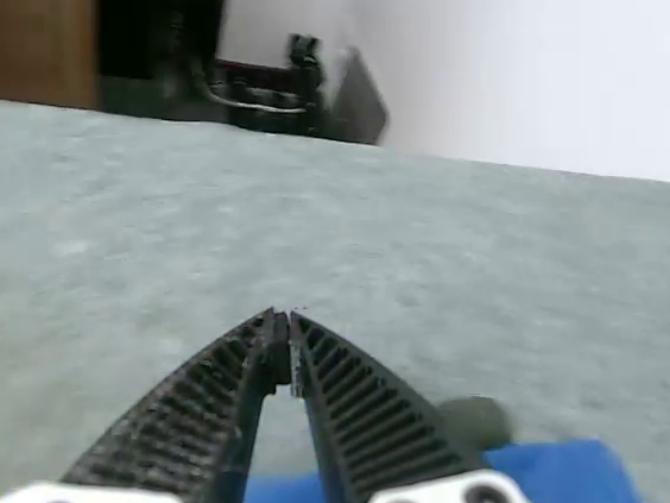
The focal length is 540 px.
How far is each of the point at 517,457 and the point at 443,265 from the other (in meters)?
0.133

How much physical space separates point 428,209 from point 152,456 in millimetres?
282

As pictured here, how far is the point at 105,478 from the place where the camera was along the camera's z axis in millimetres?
81

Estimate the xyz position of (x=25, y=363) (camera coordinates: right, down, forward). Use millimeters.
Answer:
(-128, 46, 221)

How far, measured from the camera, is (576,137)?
558mm

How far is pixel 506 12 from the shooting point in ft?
2.140

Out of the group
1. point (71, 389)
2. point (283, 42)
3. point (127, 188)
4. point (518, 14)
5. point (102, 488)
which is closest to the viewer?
point (102, 488)

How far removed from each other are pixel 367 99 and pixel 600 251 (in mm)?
713

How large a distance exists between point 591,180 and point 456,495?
38.9 cm

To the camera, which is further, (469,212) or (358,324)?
(469,212)

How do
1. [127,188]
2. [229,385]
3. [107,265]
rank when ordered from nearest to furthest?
[229,385]
[107,265]
[127,188]

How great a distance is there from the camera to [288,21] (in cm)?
120.3

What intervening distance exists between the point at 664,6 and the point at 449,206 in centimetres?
29.7

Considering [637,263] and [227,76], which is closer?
[637,263]

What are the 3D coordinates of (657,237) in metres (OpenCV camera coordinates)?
(0.227, -0.010, 0.386)

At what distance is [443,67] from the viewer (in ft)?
2.540

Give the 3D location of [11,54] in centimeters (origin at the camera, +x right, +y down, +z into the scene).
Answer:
(-52.6, -32.0, 87.1)

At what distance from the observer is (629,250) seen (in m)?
0.369

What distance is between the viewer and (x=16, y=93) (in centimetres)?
92.1

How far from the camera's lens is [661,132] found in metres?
0.472

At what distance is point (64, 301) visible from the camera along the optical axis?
244 mm

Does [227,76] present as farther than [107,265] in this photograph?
Yes

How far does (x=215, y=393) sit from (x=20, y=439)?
0.144 m
